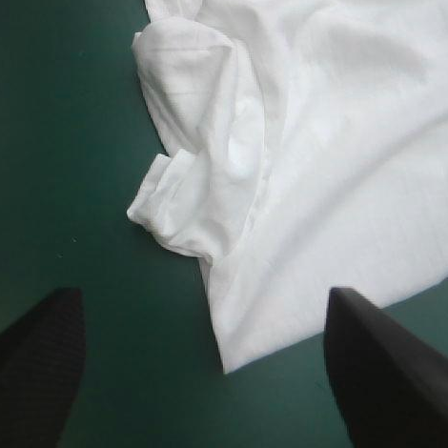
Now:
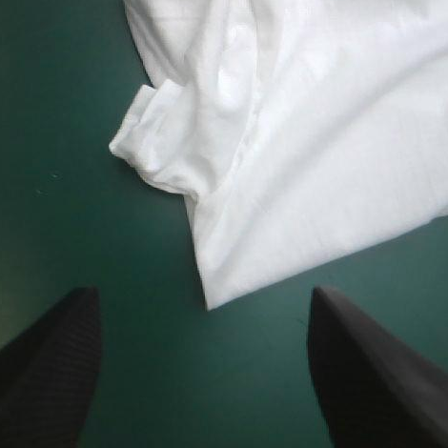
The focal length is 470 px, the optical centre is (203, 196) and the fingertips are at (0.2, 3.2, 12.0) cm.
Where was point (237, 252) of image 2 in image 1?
[252, 314]
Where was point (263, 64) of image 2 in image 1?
[270, 133]
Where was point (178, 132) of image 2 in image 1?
[192, 198]
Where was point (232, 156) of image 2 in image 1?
[244, 220]
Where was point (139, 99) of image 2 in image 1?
[155, 167]
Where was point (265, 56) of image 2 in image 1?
[272, 126]
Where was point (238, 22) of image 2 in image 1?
[246, 95]
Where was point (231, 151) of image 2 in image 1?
[243, 215]
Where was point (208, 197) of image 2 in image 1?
[222, 260]
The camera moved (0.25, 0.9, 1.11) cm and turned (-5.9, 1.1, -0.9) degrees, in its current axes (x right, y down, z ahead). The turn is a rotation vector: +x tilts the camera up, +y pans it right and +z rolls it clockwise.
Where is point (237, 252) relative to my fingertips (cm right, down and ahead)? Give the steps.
Match in image 1: (252, 314)
Lens distortion: small
Without the rotation = (252, 314) rotated by (5.9, -1.1, 0.9) degrees = (241, 264)
Parallax in y = 264 − 252 = 12 px
Pixels from centre = 264 − 196 = 68 px
Depth = (focal length × move down − pixels from centre × move ahead) / parallax = (470 × 0.9 − 68 × 1.11) / 12 = (423 − 75.48) / 12 = 347.52 / 12 = 29.0 cm
Right of the camera = (x − centre x) × depth / focal length = (237 − 203) × 29.0 / 470 = 2.1 cm
Down from the camera = (y − centre y) × depth / focal length = (252 − 196) × 29.0 / 470 = 3.5 cm
Offset = (right, down, depth) − fingertips = (2.1, 3.5, 29.0) − (0.2, 3.2, 12.0) = (1.9, 0.3, 17.0) cm
Between the fingers? no
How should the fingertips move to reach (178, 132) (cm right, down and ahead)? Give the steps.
Match in image 1: (192, 198)
Lens distortion: small
Without the rotation = (192, 198) rotated by (5.9, -1.1, 0.9) degrees = (183, 149)
Parallax in y = 149 − 132 = 17 px
Pixels from centre = 149 − 196 = -47 px
Depth = (focal length × move down − pixels from centre × move ahead) / parallax = (470 × 0.9 − (-47) × 1.11) / 17 = (423 − (-52.17)) / 17 = 475.17 / 17 = 28.0 cm
Right of the camera = (x − centre x) × depth / focal length = (178 − 203) × 28.0 / 470 = -1.5 cm
Down from the camera = (y − centre y) × depth / focal length = (132 − 196) × 28.0 / 470 = -3.8 cm
Offset = (right, down, depth) − fingertips = (-1.5, -3.8, 28.0) − (0.2, 3.2, 12.0) = (-1.7, -7.0, 16.0) cm
Between the fingers? no
